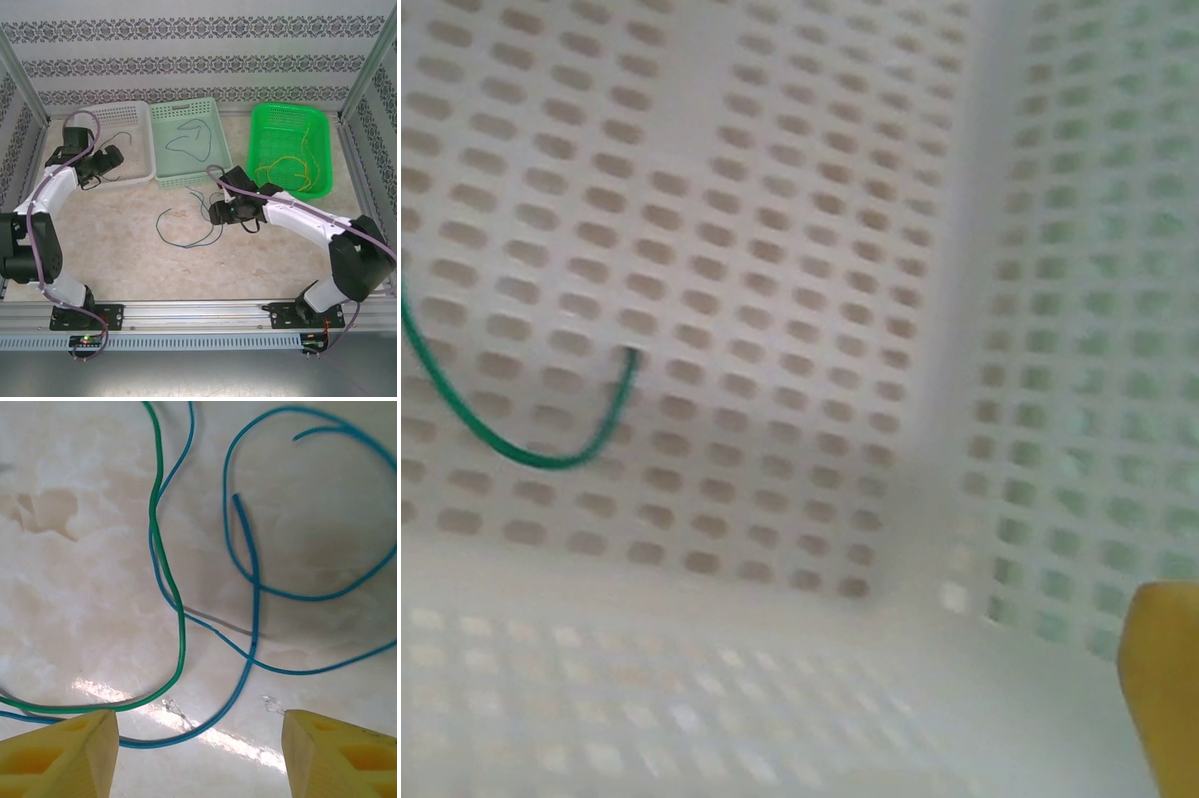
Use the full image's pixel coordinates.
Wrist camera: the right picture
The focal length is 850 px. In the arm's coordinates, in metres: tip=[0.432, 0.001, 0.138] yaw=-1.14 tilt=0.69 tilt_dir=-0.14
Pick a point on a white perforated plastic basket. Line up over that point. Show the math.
White perforated plastic basket: at (1143, 219)
Going straight down, the gripper lands at: (497, 504)
Gap right in the image ≈ 0.151 m
Gap up in the image ≈ 0.072 m
Image right, in the arm's axes = (cos(yaw), sin(yaw)) = (cos(-1.14), sin(-1.14)) = (0.418, -0.909)
Image up, in the arm's axes = (-sin(yaw), cos(yaw)) = (0.909, 0.418)
Move = gap right × image right + gap up × image up = 0.151 × (0.418, -0.909) + 0.072 × (0.909, 0.418) = (0.129, -0.107) m
Target = tip + move = (0.432, 0.001) + (0.129, -0.107) = (0.561, -0.106) m
Length of the move = √(0.129² + (-0.107)²) = 0.168 m
Lined up already (within 0.02 m)? 0.168 ≥ 0.02, so no
